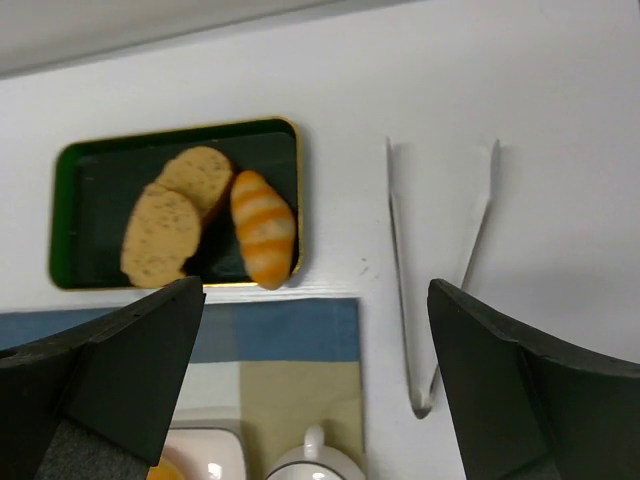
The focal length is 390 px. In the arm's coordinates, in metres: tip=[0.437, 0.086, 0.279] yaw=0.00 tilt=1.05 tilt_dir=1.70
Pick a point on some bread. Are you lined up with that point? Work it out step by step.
Bread: pixel (165, 225)
Where the gripper would land if lowered vertically: (380, 296)
Offset right in the picture ≈ -0.215 m
Offset up in the picture ≈ 0.072 m
Picture right, in the arm's axes = (cos(yaw), sin(yaw)) = (cos(0.00), sin(0.00)) = (1.000, 0.000)
Picture up, in the arm's axes = (-sin(yaw), cos(yaw)) = (0.000, 1.000)
Move = offset right × picture right + offset up × picture up = -0.215 × (1.000, 0.000) + 0.072 × (0.000, 1.000) = (-0.215, 0.072) m
New position = tip + move = (0.437, 0.086) + (-0.215, 0.072) = (0.222, 0.158) m
Length of the move = √((-0.215)² + 0.072²) = 0.227 m
Lined up (within 0.02 m)? 0.227 ≥ 0.02, so no
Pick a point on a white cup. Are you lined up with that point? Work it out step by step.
White cup: pixel (314, 460)
Where the gripper would land if lowered vertically: (380, 296)
Offset right in the picture ≈ -0.055 m
Offset up in the picture ≈ -0.145 m
Picture right, in the arm's axes = (cos(yaw), sin(yaw)) = (cos(0.00), sin(0.00)) = (1.000, 0.000)
Picture up, in the arm's axes = (-sin(yaw), cos(yaw)) = (0.000, 1.000)
Move = offset right × picture right + offset up × picture up = -0.055 × (1.000, 0.000) + (-0.145) × (0.000, 1.000) = (-0.055, -0.145) m
New position = tip + move = (0.437, 0.086) + (-0.055, -0.145) = (0.382, -0.059) m
Length of the move = √((-0.055)² + (-0.145)²) = 0.155 m
Lined up (within 0.02 m)? 0.155 ≥ 0.02, so no
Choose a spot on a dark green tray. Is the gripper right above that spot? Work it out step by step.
Dark green tray: pixel (103, 175)
Where the gripper would land if lowered vertically: (380, 296)
Offset right in the picture ≈ -0.336 m
Offset up in the picture ≈ 0.148 m
Picture right, in the arm's axes = (cos(yaw), sin(yaw)) = (cos(0.00), sin(0.00)) = (1.000, 0.000)
Picture up, in the arm's axes = (-sin(yaw), cos(yaw)) = (0.000, 1.000)
Move = offset right × picture right + offset up × picture up = -0.336 × (1.000, 0.000) + 0.148 × (0.000, 1.000) = (-0.336, 0.148) m
New position = tip + move = (0.437, 0.086) + (-0.336, 0.148) = (0.101, 0.234) m
Length of the move = √((-0.336)² + 0.148²) = 0.367 m
Lined up (within 0.02 m)? 0.367 ≥ 0.02, so no
